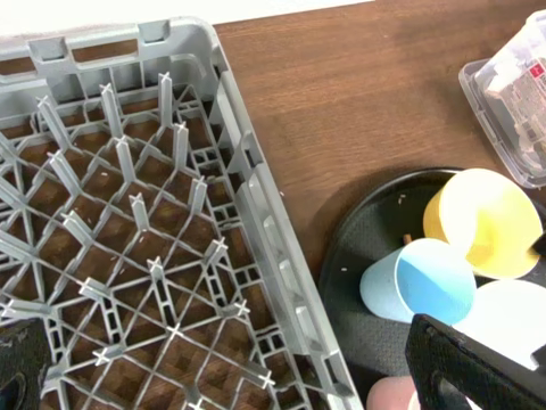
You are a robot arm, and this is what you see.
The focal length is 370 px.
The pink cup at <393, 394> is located 315 mm from the end effector's fingertips.
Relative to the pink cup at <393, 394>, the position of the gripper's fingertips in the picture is higher.
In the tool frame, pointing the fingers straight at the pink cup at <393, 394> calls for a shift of 150 mm right and 230 mm down.
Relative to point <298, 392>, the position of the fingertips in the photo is higher.
